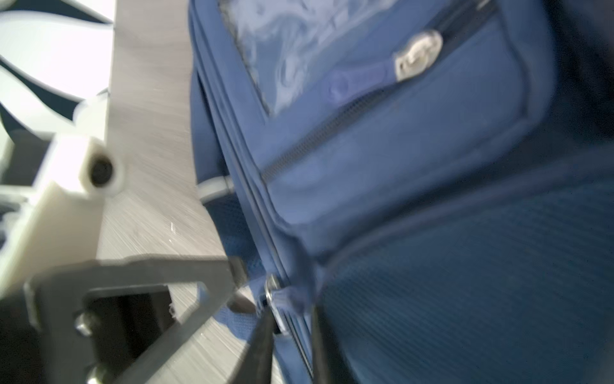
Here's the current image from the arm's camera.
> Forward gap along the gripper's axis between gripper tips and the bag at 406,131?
The approach-axis offset between the TCP and the bag at 406,131 is 1.7 centimetres.
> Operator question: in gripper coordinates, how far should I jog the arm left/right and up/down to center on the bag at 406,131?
Aligning the claw with the bag at 406,131 in the gripper's own frame takes 3.9 centimetres right and 7.2 centimetres up.
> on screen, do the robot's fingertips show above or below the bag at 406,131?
The robot's fingertips appear below the bag at 406,131 in the picture.
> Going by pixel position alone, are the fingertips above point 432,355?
Yes.
